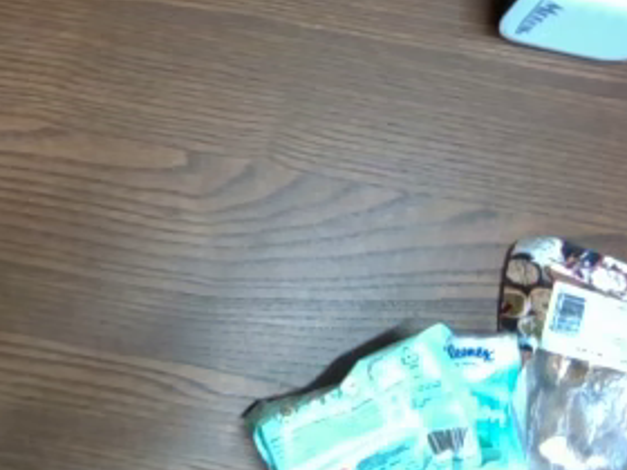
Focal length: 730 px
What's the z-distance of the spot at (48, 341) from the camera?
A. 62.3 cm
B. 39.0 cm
B
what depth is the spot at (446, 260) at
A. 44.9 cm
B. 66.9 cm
A
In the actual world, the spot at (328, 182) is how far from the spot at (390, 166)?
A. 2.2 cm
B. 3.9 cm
B
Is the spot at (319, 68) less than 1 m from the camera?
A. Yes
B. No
A
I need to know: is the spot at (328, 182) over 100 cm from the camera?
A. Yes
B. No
B
